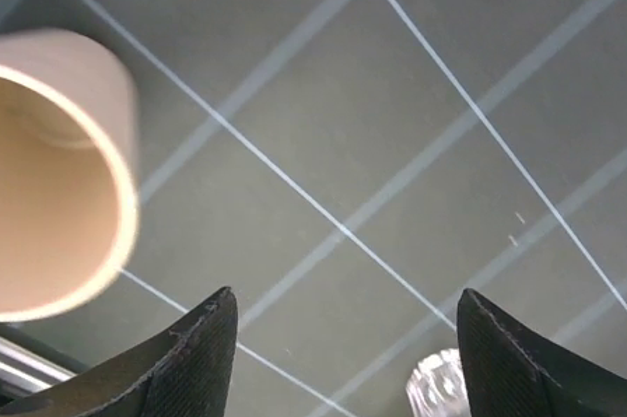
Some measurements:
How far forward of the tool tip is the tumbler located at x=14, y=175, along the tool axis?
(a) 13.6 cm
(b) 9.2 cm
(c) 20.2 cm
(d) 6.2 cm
b

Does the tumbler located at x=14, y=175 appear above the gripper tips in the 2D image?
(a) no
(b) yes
b

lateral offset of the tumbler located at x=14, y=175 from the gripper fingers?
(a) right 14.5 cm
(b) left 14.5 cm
b

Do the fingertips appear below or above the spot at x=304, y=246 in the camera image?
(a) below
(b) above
a

